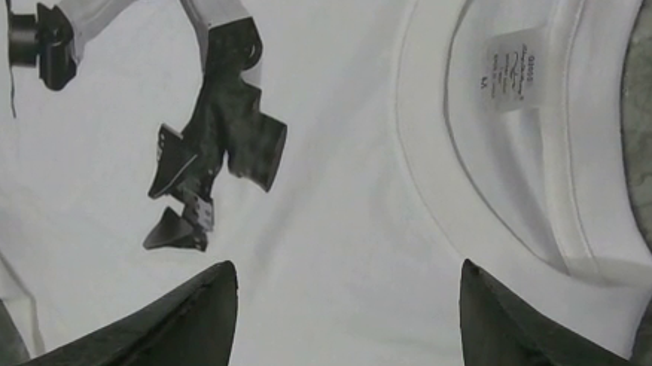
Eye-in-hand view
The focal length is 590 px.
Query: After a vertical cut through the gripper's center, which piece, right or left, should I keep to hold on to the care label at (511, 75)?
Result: Right.
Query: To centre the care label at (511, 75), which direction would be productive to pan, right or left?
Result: Right.
